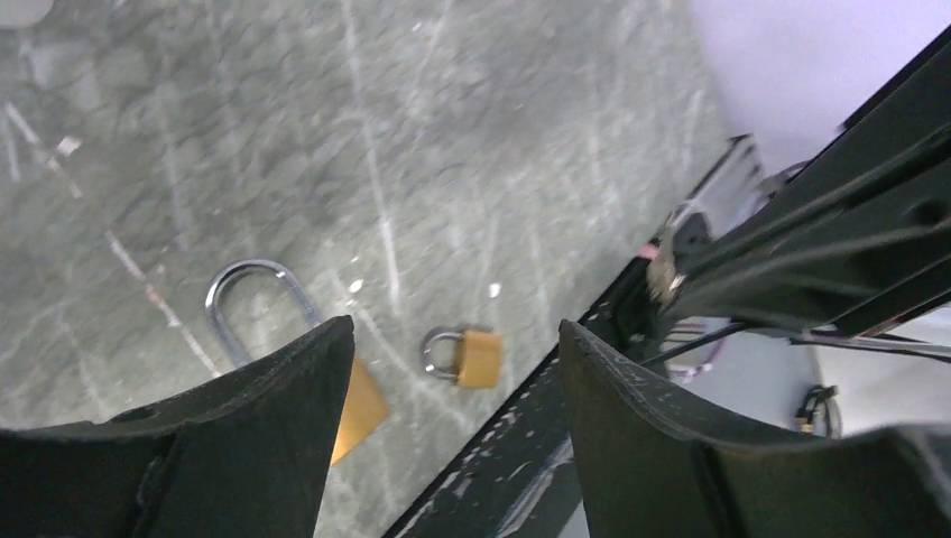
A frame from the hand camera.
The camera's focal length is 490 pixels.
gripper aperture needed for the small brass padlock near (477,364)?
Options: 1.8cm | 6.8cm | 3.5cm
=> 3.5cm
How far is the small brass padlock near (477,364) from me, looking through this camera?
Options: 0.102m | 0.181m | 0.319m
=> 0.319m
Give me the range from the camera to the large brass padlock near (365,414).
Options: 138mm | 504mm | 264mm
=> 264mm
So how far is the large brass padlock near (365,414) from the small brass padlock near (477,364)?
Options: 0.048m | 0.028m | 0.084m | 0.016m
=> 0.084m
